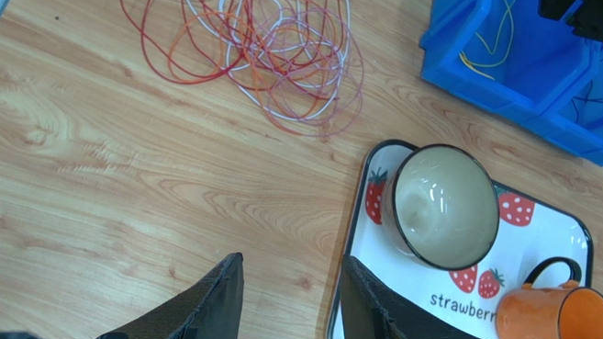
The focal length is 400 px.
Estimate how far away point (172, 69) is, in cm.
39.6
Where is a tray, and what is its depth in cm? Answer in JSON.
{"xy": [547, 234], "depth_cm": 51.9}
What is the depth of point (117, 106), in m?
0.373
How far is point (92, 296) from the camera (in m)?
0.342
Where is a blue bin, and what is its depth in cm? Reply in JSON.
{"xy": [547, 69], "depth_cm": 47.4}
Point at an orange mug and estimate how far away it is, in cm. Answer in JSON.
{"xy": [550, 317], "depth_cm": 40.5}
